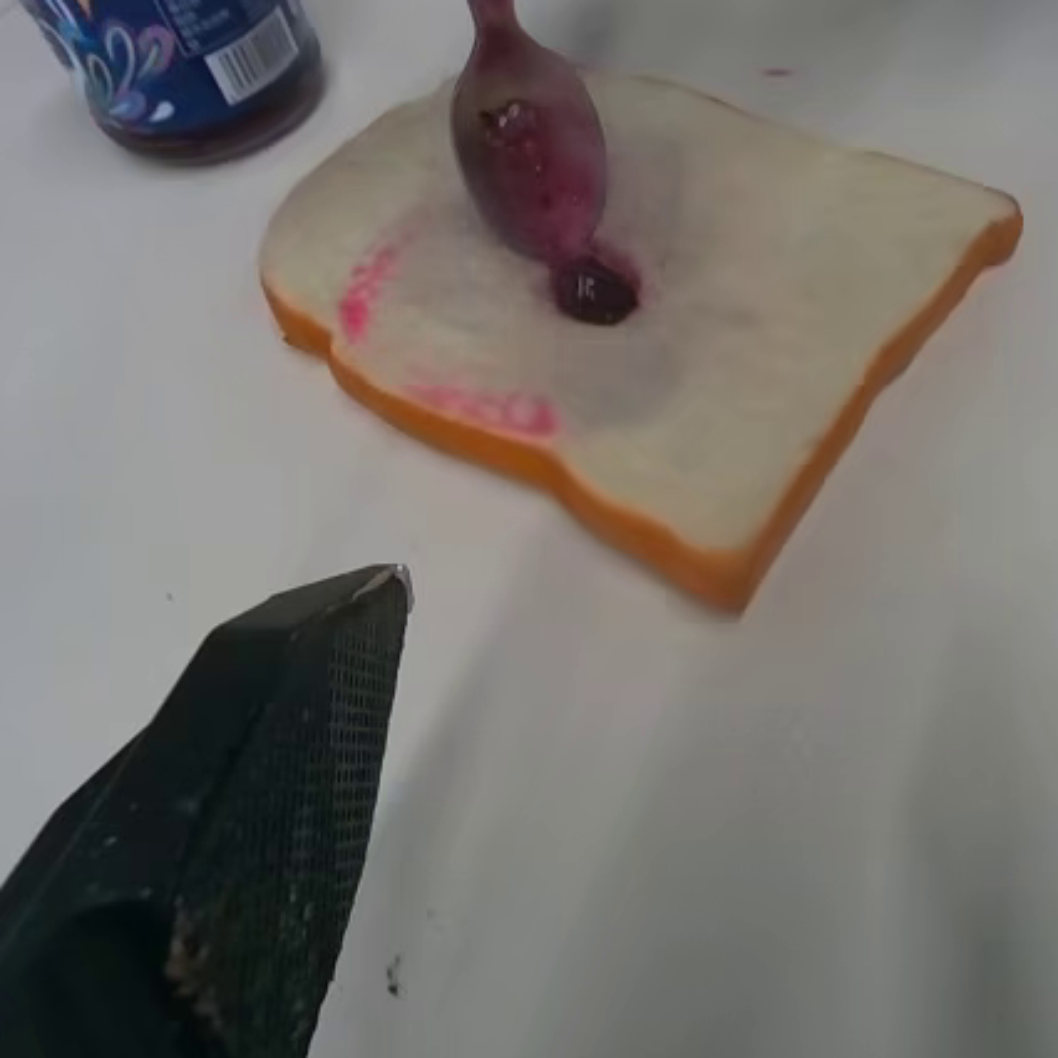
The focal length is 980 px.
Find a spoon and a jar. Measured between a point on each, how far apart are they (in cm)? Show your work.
Spoon: pixel (525, 120), depth: about 16.5 cm
Jar: pixel (172, 13), depth: about 20.6 cm
Offset in the image plane: about 9.0 cm
Depth offset = 20.6 - 16.5 = 4.1 cm
Straight-line distance = sqrt(offset in the image plane^2 + depth offset^2) = sqrt(9.0^2 + 4.1^2) = 9.9 cm
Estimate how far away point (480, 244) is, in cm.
19.4
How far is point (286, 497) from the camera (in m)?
0.18
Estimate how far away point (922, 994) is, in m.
0.13
